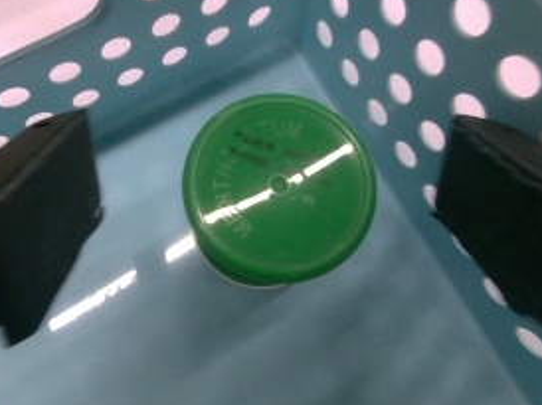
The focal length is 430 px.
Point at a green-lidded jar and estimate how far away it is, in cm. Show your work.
Pixel: (277, 168)
Opposite edges: (186, 211), (370, 165)
Size in the image = sqrt((370 - 186)^2 + (211 - 165)^2) = 190 px
True size: about 3.9 cm
Distance from the camera = focal length * true size / size in the image = 430 * 3.9 / 190 = 8.8 cm
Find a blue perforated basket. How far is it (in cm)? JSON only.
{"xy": [422, 30], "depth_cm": 9.6}
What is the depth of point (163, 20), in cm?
11.3
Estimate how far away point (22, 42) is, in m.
0.156
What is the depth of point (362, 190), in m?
0.088
